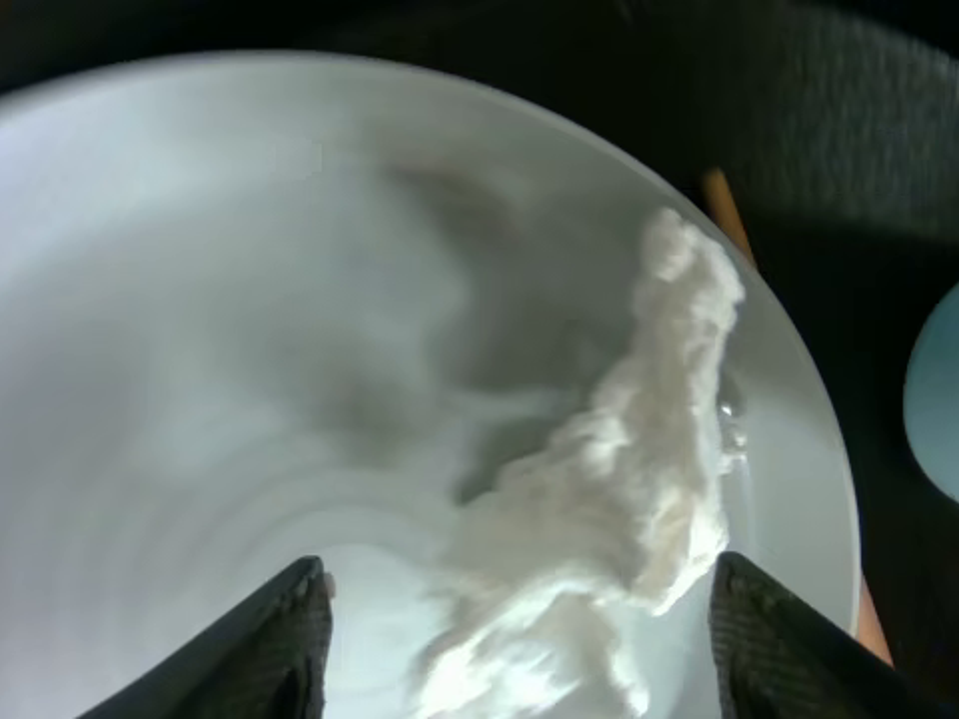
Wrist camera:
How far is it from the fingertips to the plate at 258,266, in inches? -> 2.8 in
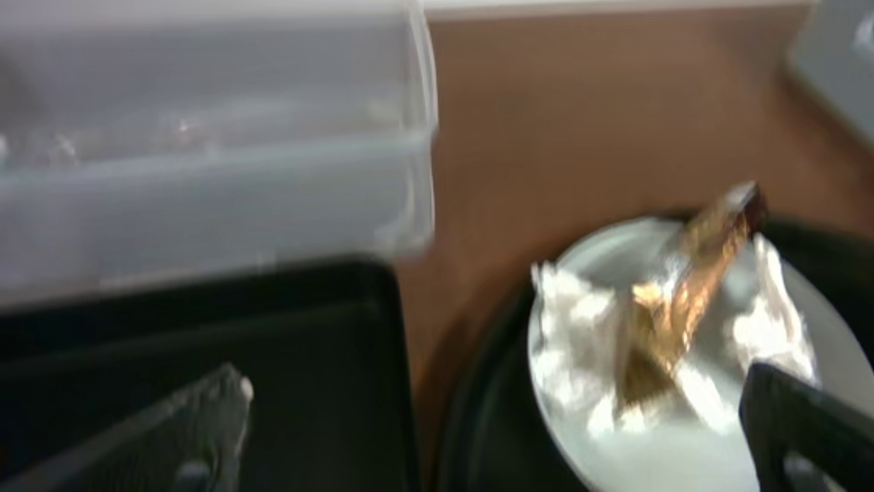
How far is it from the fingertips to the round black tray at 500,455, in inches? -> 7.4 in
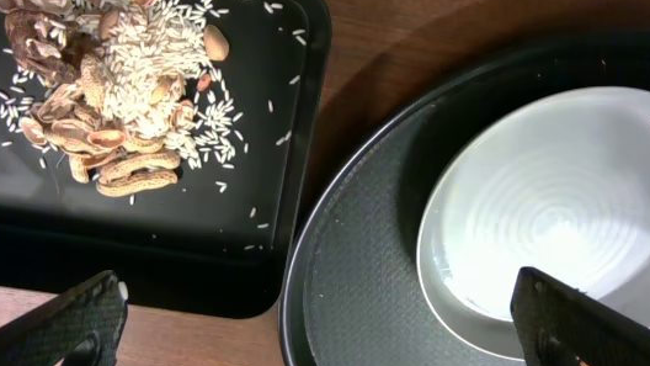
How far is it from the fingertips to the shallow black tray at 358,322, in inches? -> 8.2 in
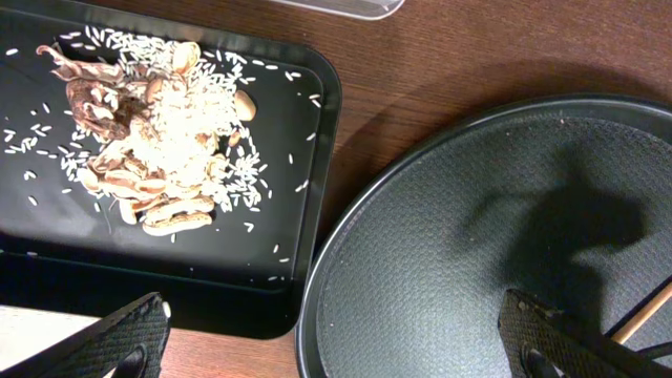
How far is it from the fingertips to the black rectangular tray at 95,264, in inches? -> 9.4 in
